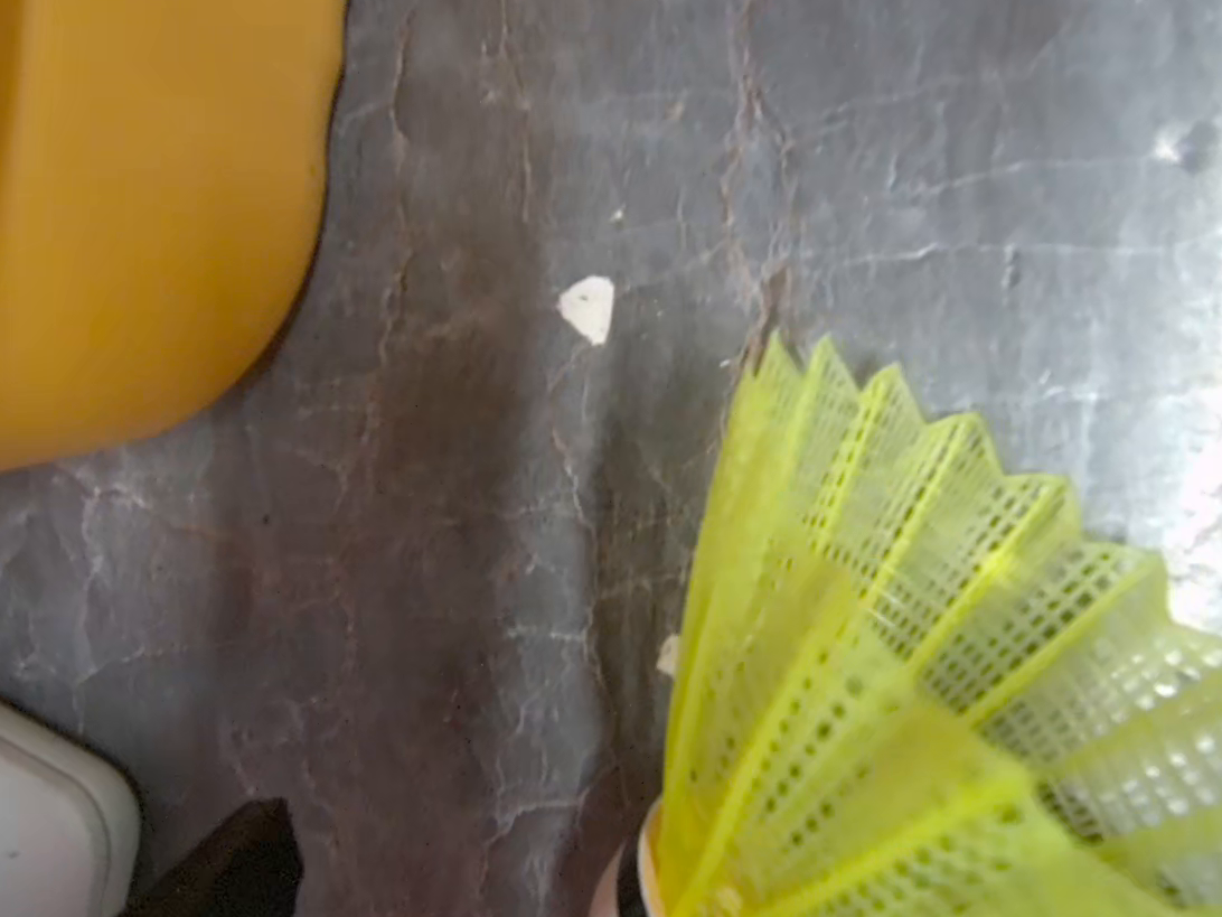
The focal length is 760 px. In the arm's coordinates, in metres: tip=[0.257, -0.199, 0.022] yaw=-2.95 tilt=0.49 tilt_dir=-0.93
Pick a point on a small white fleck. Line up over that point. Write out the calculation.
Small white fleck: at (589, 307)
Going straight down, the gripper lands at: (653, 832)
Error right in the picture ≈ -0.012 m
Error up in the picture ≈ 0.063 m
Picture right, in the arm's axes = (cos(yaw), sin(yaw)) = (cos(-2.95), sin(-2.95)) = (-0.982, -0.190)
Picture up, in the arm's axes = (-sin(yaw), cos(yaw)) = (0.190, -0.982)
Move = error right · picture right + error up · picture up = -0.012 · (-0.982, -0.190) + 0.063 · (0.190, -0.982) = (0.024, -0.060) m
Goal = tip + move = (0.257, -0.199) + (0.024, -0.060) = (0.281, -0.259) m
Distance to move = √(0.024² + (-0.060)²) = 0.065 m
Lined up to begin with (within 0.02 m)? 0.065 ≥ 0.02, so no
